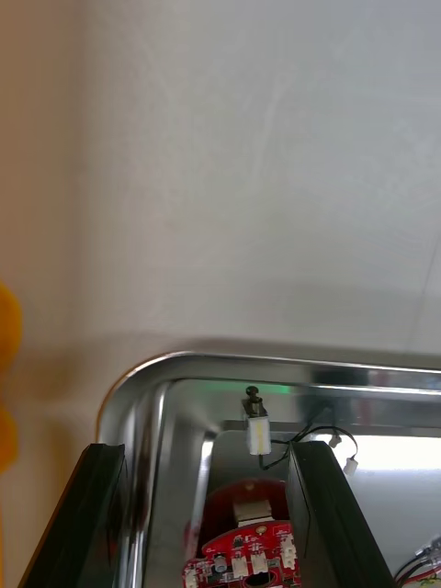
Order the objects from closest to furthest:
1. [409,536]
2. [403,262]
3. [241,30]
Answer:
[241,30], [403,262], [409,536]

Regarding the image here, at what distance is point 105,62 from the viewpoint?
14.4cm

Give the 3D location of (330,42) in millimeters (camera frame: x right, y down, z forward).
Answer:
(50, -103, 151)

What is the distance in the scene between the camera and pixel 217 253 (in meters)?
0.17

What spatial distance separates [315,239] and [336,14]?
0.309 ft

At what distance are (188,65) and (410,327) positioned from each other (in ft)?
0.55

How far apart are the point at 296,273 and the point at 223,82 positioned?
91mm

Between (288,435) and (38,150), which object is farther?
(288,435)

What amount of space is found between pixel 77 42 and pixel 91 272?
0.308ft

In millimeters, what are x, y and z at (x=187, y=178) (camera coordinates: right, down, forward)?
(-11, -47, 160)

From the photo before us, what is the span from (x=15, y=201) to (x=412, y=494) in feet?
0.91

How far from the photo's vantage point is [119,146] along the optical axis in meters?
0.15

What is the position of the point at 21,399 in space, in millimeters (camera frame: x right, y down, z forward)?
(-95, 57, 180)

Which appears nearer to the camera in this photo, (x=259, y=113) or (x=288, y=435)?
(x=259, y=113)

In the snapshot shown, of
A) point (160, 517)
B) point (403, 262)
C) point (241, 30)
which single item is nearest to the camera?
point (241, 30)

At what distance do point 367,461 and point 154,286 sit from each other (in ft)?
0.54

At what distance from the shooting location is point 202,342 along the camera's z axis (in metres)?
0.18

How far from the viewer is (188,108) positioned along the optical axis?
152mm

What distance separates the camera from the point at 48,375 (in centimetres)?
17.8

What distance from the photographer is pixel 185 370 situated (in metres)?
0.15

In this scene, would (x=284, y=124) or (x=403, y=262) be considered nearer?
(x=284, y=124)

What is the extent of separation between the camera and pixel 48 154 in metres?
0.15

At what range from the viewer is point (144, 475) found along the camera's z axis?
19.3cm
